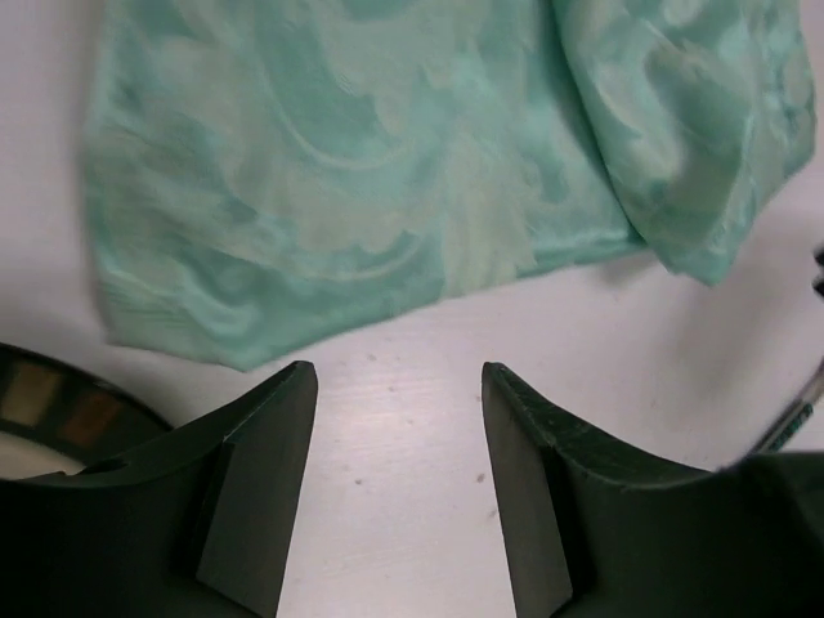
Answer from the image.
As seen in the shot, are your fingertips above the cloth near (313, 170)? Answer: No
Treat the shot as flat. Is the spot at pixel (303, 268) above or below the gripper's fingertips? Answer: Above
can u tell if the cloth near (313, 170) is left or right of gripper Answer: Left
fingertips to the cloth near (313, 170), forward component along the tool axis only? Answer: 0.087 m
